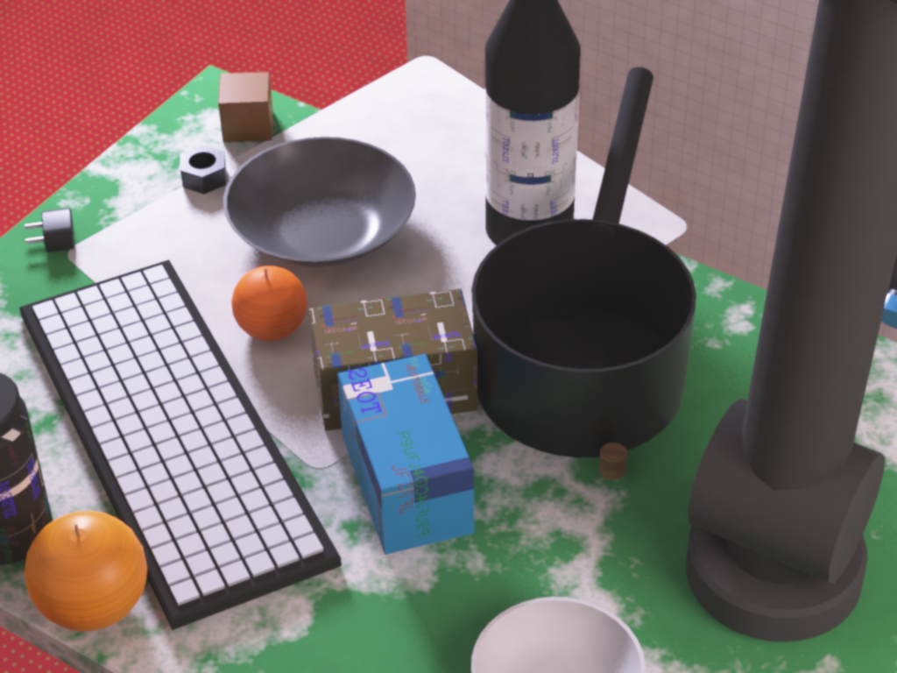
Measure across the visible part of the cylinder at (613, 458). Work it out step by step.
Actual span ≈ 2.8 cm
Edges: (613, 442), (613, 479)
Apparent span = 479 − 442 = 37 px
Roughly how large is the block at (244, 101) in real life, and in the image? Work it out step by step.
Actual span ≈ 6.1 cm
Edges: (244, 73), (246, 141)
Apparent span = √((246 − 244)² + (141 − 73)²) = 68 px
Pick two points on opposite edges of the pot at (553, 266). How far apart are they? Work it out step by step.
Actual span ≈ 15.7 cm
Edges: (476, 272), (679, 257)
Apparent span = √((679 − 476)² + (272 − 257)²) = 204 px
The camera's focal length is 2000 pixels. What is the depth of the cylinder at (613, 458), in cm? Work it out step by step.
Distance from the camera = focal length × actual span ÷ apparent span = 2000 × 2.8 ÷ 37 = 151.4 cm
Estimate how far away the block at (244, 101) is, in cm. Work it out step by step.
Distance from the camera = focal length × actual span ÷ apparent span = 2000 × 6.1 ÷ 68 = 179.4 cm
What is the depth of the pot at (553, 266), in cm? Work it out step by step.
Distance from the camera = focal length × actual span ÷ apparent span = 2000 × 15.7 ÷ 204 = 153.9 cm
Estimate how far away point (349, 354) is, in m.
1.504
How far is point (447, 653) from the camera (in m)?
1.390
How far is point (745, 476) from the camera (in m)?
1.335
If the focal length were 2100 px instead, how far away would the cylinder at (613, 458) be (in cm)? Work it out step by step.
Distance from the camera = focal length × actual span ÷ apparent span = 2100 × 2.8 ÷ 37 = 158.9 cm
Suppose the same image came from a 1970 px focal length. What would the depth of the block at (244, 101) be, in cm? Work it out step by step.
Distance from the camera = focal length × actual span ÷ apparent span = 1970 × 6.1 ÷ 68 = 176.7 cm
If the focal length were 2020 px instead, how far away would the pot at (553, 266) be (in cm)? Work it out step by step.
Distance from the camera = focal length × actual span ÷ apparent span = 2020 × 15.7 ÷ 204 = 155.5 cm
